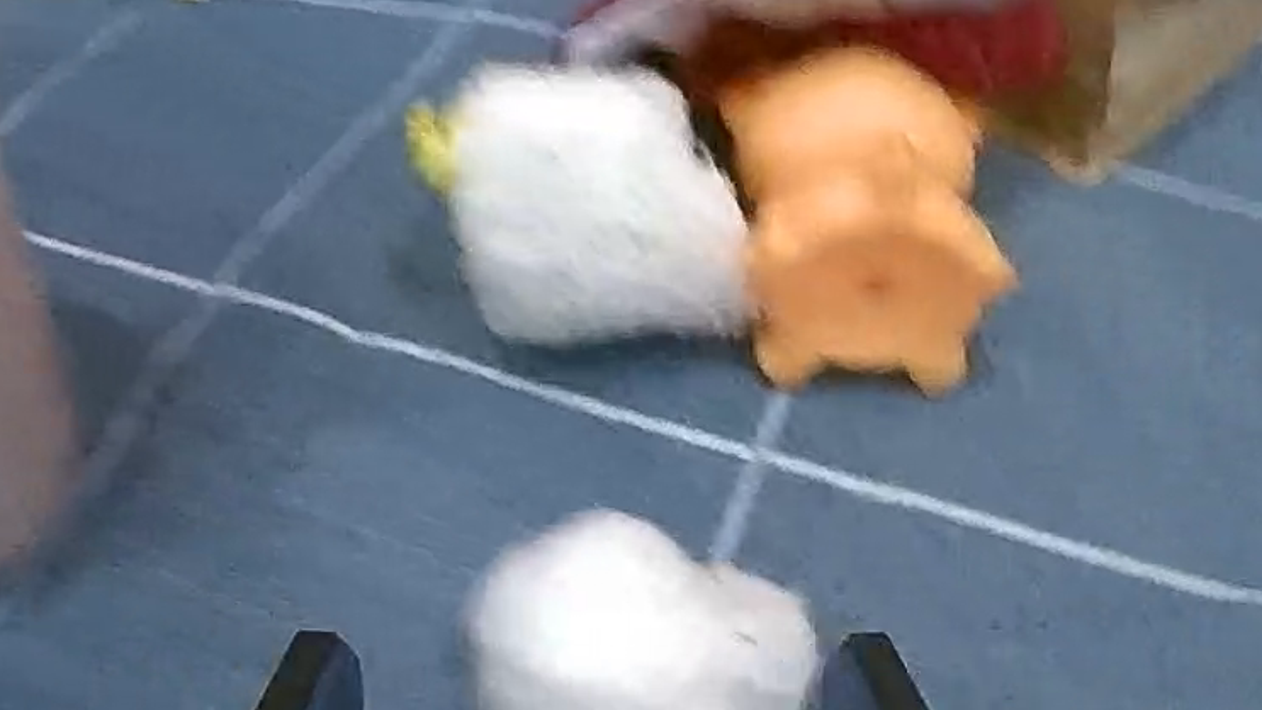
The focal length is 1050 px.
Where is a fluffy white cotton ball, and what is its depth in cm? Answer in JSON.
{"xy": [637, 678], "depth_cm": 13.2}
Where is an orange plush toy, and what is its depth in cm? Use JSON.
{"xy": [867, 236], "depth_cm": 18.0}
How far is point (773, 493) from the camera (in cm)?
19.1
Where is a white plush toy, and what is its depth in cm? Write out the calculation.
Location: (595, 216)
Edges: (446, 210), (734, 192)
Apparent span = sqrt((734 - 446)**2 + (210 - 192)**2) = 289 px
Physical span ~ 5.3 cm
Depth = focal length * physical span / apparent span = 1050 * 5.3 / 289 = 19.3 cm
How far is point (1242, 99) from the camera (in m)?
0.270
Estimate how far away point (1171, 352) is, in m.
0.208
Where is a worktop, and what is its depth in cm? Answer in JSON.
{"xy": [1188, 422], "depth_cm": 19.6}
